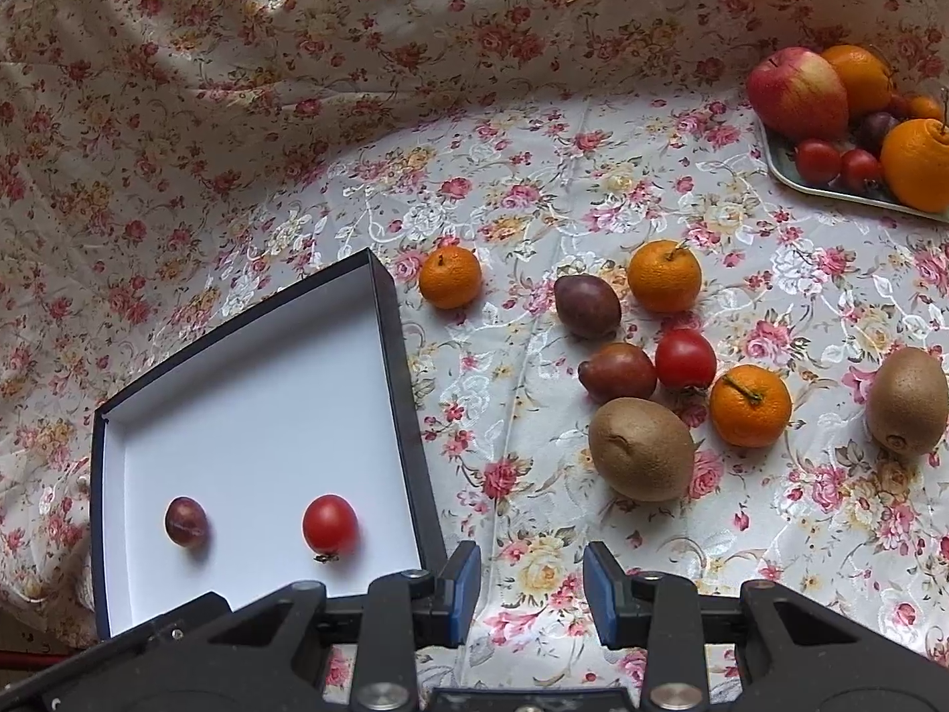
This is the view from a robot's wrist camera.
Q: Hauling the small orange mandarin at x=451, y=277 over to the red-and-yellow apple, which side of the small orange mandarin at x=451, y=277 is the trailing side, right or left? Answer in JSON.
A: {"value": "left"}
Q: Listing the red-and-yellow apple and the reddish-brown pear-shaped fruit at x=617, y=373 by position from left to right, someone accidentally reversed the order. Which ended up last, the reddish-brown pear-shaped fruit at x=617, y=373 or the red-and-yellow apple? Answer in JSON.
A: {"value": "the reddish-brown pear-shaped fruit"}
